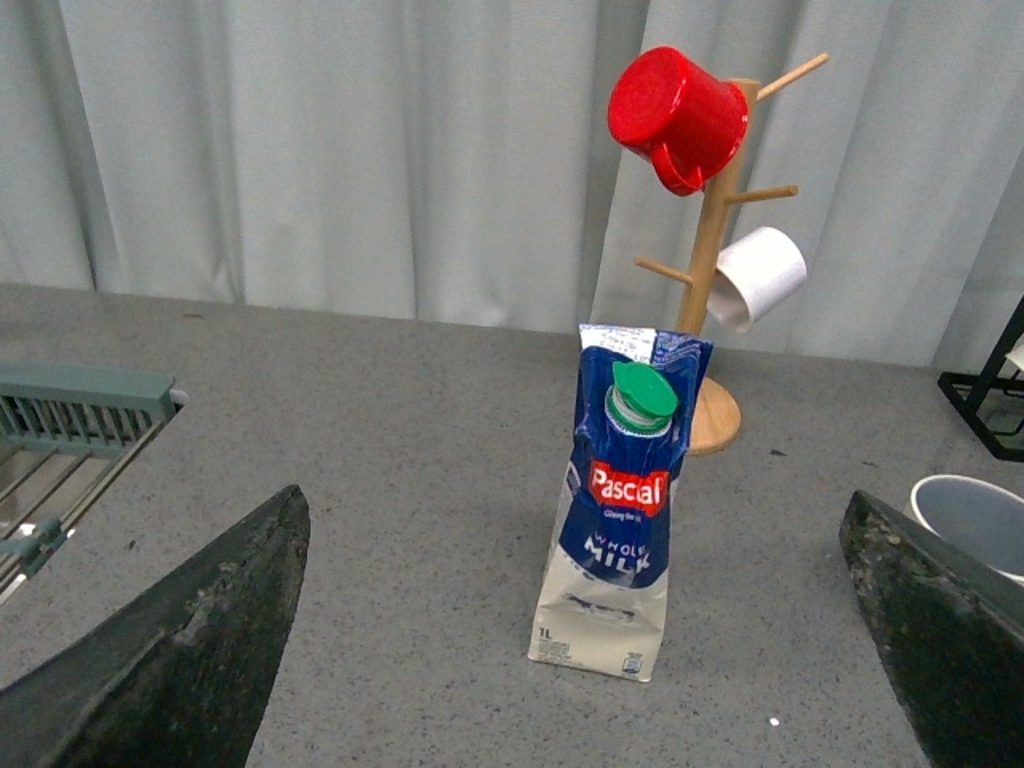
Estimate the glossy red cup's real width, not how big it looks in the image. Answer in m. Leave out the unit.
0.093
